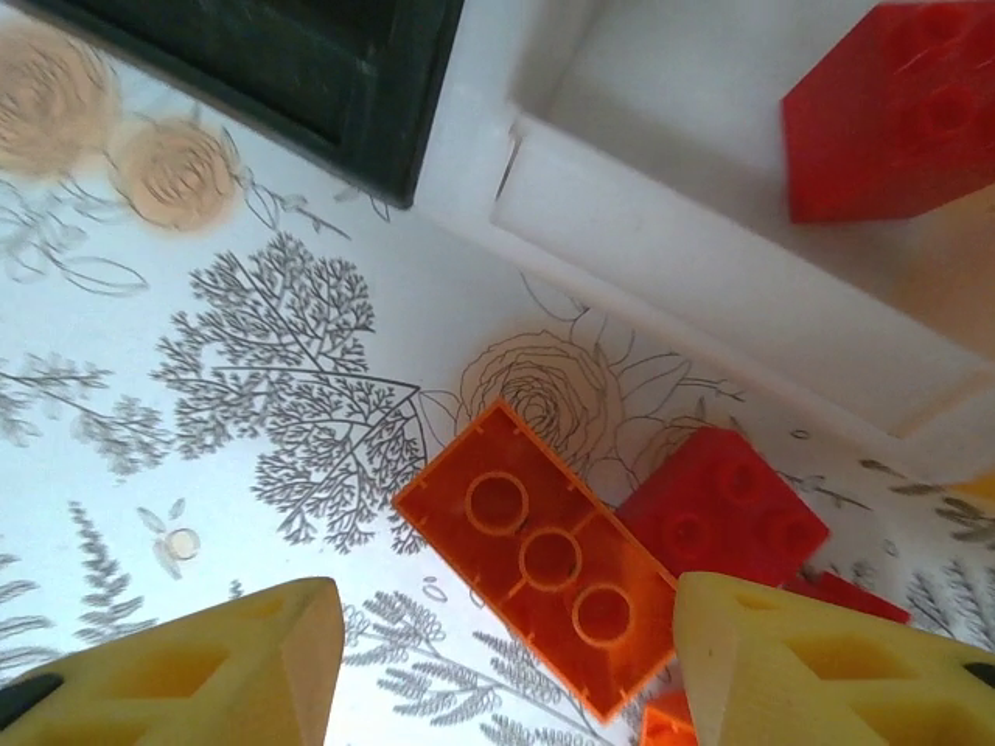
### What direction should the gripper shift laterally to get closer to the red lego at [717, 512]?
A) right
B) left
A

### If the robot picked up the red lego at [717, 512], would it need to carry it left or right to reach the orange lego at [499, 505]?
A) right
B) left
B

